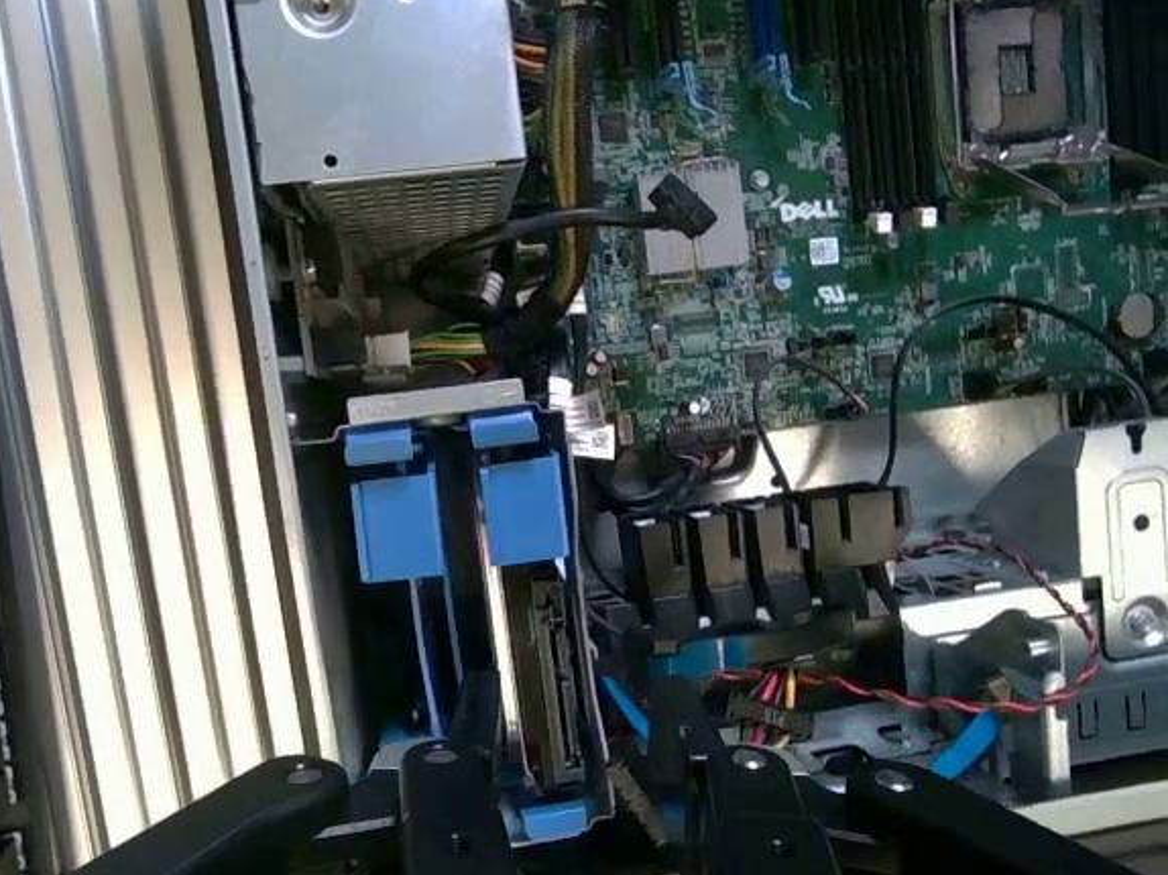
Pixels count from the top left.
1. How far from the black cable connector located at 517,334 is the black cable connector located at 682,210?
approx 2.8 inches
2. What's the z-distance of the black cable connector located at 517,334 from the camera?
It's about 10.8 inches away.
